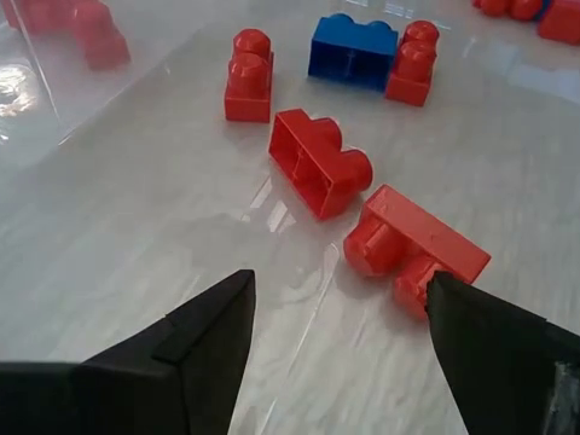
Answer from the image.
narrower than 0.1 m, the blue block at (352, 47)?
Yep

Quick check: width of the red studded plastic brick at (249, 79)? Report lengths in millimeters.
The real width of the red studded plastic brick at (249, 79) is roughly 28 mm.

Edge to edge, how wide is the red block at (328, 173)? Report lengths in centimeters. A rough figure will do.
The width across the red block at (328, 173) works out to 4 cm.

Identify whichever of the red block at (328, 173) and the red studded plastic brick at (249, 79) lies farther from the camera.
Between the red block at (328, 173) and the red studded plastic brick at (249, 79), the more distant from the lens is the red studded plastic brick.

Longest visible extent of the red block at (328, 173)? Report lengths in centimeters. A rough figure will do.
Taking its longest dimension, the red block at (328, 173) measures about 7 cm.

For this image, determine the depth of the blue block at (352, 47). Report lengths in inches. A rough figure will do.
The camera is separated from the blue block at (352, 47) by 11 in.

